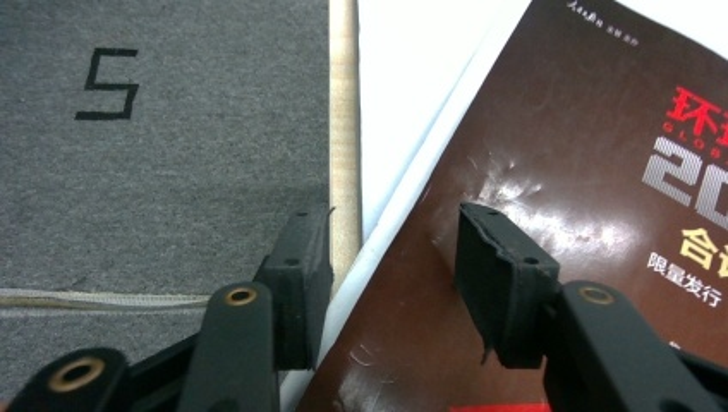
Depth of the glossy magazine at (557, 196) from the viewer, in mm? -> Approximately 123 mm.
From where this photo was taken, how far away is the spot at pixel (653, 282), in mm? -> Estimated at 117 mm.
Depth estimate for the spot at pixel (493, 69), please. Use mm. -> Depth: 136 mm.
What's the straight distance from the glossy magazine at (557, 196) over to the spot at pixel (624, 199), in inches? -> Somewhere around 1.0 in.
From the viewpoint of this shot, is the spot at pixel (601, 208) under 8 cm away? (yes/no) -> No.
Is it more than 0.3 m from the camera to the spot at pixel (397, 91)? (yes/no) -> No.
